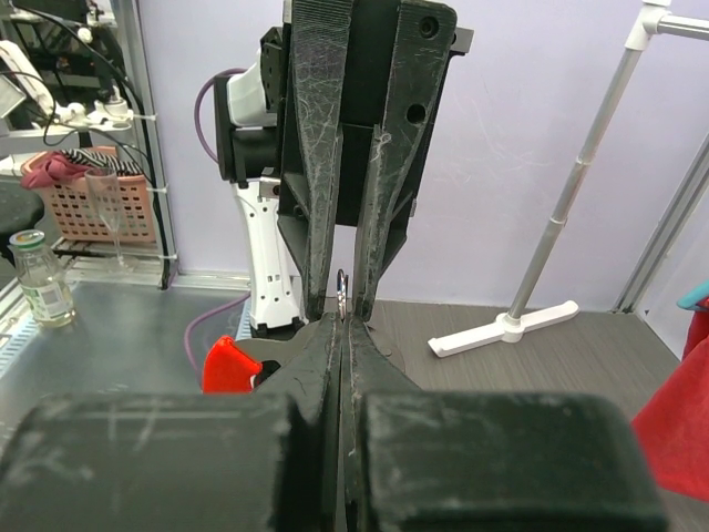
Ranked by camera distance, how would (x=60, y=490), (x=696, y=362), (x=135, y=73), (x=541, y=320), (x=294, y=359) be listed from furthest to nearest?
(x=541, y=320) → (x=135, y=73) → (x=696, y=362) → (x=294, y=359) → (x=60, y=490)

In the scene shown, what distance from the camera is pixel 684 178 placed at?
83.4 centimetres

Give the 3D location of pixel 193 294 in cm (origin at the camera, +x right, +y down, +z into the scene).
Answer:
(-31.2, 4.7, 87.3)

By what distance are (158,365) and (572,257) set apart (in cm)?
84.5

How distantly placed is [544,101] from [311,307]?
765 millimetres

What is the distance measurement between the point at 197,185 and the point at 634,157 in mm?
825

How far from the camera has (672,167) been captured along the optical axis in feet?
2.706

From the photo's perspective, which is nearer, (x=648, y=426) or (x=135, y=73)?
(x=648, y=426)

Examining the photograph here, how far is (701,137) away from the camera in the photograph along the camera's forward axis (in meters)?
0.793

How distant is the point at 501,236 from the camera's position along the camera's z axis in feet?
2.960

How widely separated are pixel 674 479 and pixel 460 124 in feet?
1.950

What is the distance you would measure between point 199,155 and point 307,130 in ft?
2.267

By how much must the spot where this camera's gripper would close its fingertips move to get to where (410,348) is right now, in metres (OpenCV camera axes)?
(0.115, 0.124, 0.647)

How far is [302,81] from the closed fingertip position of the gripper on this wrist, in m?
0.091

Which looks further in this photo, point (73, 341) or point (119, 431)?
point (73, 341)

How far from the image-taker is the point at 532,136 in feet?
2.583

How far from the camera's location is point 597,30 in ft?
2.260

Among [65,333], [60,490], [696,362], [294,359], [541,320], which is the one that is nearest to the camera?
[60,490]

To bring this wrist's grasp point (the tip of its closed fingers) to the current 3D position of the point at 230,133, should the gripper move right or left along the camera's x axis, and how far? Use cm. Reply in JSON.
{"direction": "left", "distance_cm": 14.0}

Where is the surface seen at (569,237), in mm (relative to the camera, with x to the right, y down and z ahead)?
(464, -70, 907)

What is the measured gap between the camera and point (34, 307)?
72.6cm

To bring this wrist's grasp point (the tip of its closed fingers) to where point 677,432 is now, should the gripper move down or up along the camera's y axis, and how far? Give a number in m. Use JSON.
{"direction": "down", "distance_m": 0.145}

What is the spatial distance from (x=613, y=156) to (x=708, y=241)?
0.240 metres

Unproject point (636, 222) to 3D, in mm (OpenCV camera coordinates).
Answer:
(595, -101, 890)

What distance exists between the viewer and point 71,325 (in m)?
0.766

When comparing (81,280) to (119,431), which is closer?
(119,431)

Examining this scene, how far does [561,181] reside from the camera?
83.6 cm
